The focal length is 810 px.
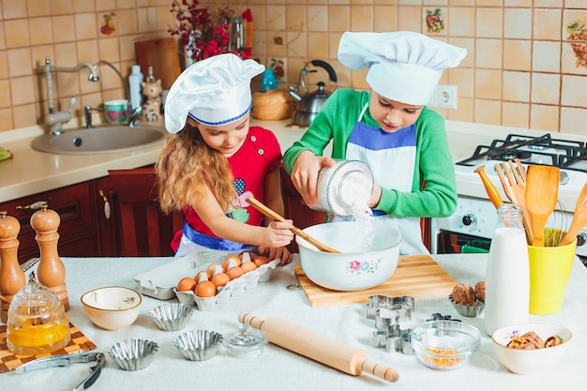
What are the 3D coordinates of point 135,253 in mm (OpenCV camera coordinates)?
(-432, 159, 2203)

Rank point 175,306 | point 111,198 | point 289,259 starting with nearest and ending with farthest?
point 175,306
point 289,259
point 111,198

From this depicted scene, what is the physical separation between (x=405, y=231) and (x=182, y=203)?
0.56 metres

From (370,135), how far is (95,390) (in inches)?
38.8

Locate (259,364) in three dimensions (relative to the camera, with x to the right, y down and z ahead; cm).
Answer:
(-6, 28, 133)

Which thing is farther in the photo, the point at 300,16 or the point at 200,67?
the point at 300,16

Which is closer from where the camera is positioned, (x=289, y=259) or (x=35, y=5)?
(x=289, y=259)

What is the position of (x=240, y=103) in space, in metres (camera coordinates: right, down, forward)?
(-0.12, -0.20, 1.78)

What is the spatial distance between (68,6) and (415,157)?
5.84 ft

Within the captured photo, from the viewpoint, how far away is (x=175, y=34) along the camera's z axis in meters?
3.28

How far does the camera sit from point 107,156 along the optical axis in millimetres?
2805

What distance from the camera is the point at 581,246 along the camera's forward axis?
2.20 metres

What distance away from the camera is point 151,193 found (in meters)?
2.15

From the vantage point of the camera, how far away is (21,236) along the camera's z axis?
2.53m

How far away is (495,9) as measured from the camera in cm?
277

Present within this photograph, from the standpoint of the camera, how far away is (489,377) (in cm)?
126

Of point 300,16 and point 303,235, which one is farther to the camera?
point 300,16

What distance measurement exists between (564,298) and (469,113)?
4.76 ft

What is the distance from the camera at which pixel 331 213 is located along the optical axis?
1.89 m

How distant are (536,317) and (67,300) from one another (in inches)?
35.2

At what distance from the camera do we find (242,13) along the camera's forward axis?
135 inches

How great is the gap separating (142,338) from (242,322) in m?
0.18

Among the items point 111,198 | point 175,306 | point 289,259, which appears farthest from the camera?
point 111,198
